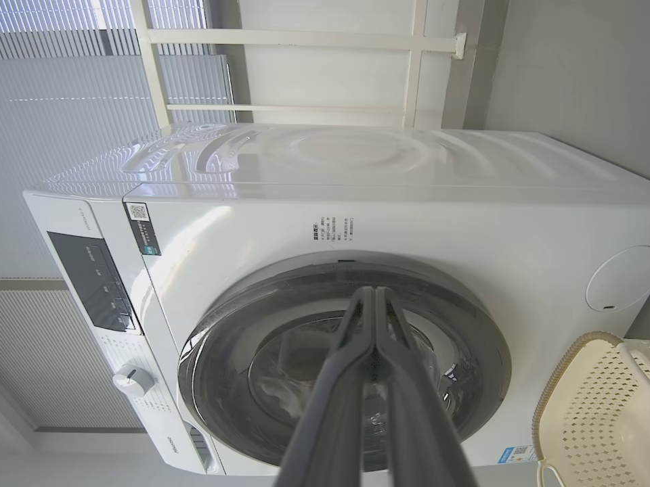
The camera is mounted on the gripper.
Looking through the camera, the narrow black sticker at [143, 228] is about 39.8 centimetres away.
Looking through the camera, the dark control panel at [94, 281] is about 45.2 centimetres away.
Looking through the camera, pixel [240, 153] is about 52.1 centimetres away.
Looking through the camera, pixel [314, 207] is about 36.6 centimetres away.
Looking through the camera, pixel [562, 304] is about 40.2 centimetres away.
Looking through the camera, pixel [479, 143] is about 57.6 centimetres away.
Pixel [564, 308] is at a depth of 40.4 centimetres.
